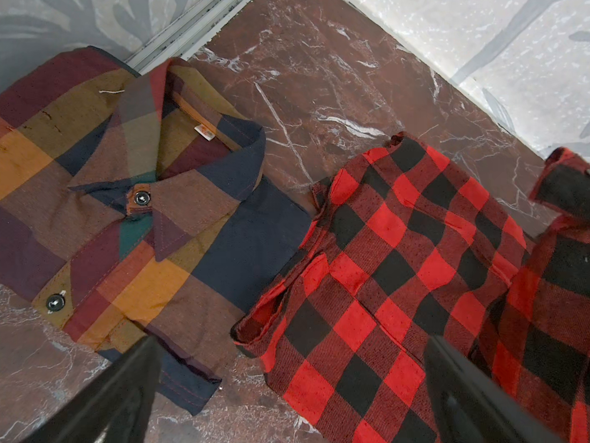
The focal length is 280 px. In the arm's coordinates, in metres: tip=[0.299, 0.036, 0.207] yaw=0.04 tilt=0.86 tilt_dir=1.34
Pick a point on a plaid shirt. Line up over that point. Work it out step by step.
Plaid shirt: at (125, 219)
Going straight down, the gripper lands at: (235, 325)
Offset right in the picture ≈ -0.098 m
Offset up in the picture ≈ 0.081 m
Picture right, in the arm's axes = (cos(yaw), sin(yaw)) = (cos(0.04), sin(0.04)) = (0.999, 0.040)
Picture up, in the arm's axes = (-sin(yaw), cos(yaw)) = (-0.040, 0.999)
Move = offset right * picture right + offset up * picture up = -0.098 * (0.999, 0.040) + 0.081 * (-0.040, 0.999) = (-0.101, 0.077) m
New position = tip + move = (0.299, 0.036) + (-0.101, 0.077) = (0.198, 0.113) m
Distance to move = sqrt((-0.101)^2 + 0.077^2) = 0.127 m
Lined up to begin with (within 0.02 m)? 0.127 >= 0.02, so no
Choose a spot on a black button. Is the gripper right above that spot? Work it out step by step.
Black button: at (56, 301)
Going straight down, the gripper lands at: (235, 325)
Offset right in the picture ≈ -0.136 m
Offset up in the picture ≈ 0.018 m
Picture right, in the arm's axes = (cos(yaw), sin(yaw)) = (cos(0.04), sin(0.04)) = (0.999, 0.040)
Picture up, in the arm's axes = (-sin(yaw), cos(yaw)) = (-0.040, 0.999)
Move = offset right * picture right + offset up * picture up = -0.136 * (0.999, 0.040) + 0.018 * (-0.040, 0.999) = (-0.137, 0.013) m
New position = tip + move = (0.299, 0.036) + (-0.137, 0.013) = (0.162, 0.049) m
Distance to move = sqrt((-0.137)^2 + 0.013^2) = 0.138 m
Lined up (within 0.02 m)? 0.138 >= 0.02, so no
